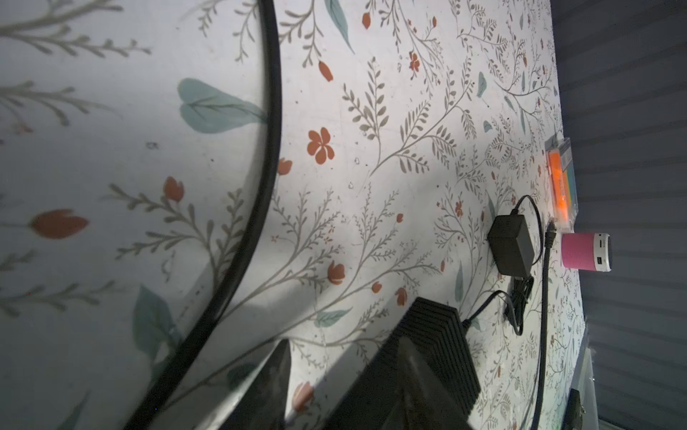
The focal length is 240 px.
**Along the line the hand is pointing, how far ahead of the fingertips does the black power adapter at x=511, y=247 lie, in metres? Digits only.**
0.129

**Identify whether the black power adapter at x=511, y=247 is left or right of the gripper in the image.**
right

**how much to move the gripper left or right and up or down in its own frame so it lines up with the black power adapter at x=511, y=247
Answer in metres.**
right by 0.163, then down by 0.041

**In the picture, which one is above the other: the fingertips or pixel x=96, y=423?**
the fingertips

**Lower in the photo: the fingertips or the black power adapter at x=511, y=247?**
the fingertips

